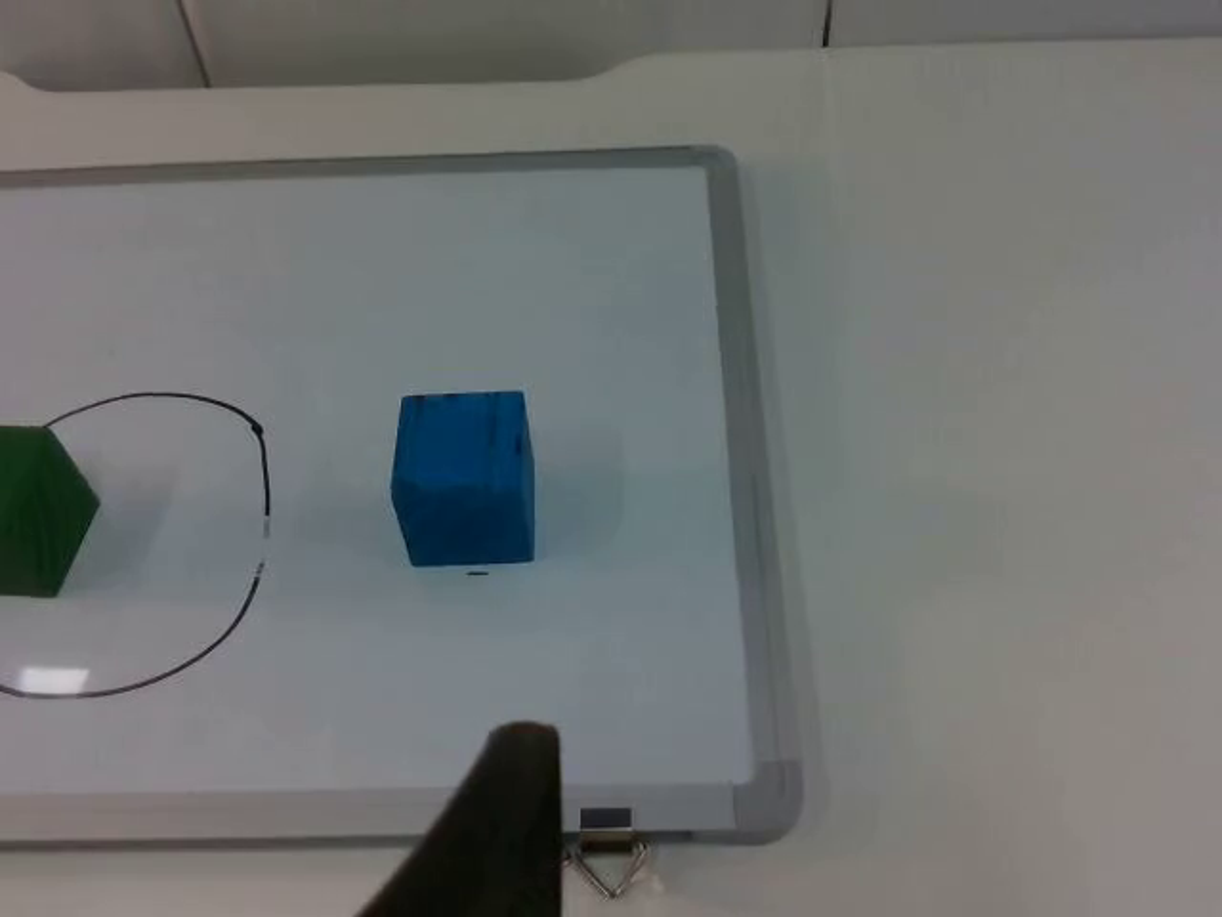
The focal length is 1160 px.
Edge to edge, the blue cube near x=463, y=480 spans 5.3 cm.
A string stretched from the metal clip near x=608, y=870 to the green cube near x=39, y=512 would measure 25.5 cm.
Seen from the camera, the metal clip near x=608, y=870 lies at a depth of 38.7 cm.
